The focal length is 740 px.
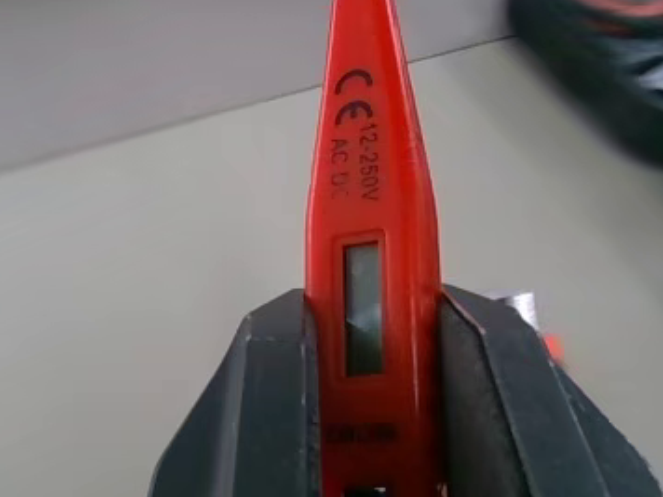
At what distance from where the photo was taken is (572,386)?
73mm

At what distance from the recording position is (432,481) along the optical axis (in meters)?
0.08

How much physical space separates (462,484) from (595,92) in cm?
24.6

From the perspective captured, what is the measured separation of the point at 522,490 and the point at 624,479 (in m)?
0.01

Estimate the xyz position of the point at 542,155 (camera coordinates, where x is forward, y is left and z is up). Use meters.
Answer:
(0.284, -0.081, 0.036)

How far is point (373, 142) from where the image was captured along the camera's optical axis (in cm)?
9.5

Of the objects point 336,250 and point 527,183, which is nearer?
point 336,250

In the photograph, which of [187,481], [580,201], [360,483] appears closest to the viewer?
[187,481]

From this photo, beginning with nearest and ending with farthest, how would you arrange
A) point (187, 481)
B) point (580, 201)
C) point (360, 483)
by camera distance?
1. point (187, 481)
2. point (360, 483)
3. point (580, 201)

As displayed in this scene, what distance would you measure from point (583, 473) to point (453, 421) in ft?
0.07

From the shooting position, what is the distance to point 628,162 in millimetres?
285

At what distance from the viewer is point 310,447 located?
0.07 metres

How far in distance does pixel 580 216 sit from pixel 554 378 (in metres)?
0.20

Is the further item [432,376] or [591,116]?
[591,116]

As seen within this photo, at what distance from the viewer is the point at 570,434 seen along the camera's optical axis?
0.217 feet

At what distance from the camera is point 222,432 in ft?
0.22

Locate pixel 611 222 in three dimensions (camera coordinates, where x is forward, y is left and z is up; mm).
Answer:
(261, -98, 9)

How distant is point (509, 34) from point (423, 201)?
0.27 m

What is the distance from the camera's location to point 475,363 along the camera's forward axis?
76 mm

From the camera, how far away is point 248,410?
0.226 feet

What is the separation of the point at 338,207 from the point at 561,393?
0.04m

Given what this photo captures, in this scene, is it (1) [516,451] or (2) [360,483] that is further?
(2) [360,483]

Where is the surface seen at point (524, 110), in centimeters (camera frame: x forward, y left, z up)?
(30.3, -7.8, 5.6)
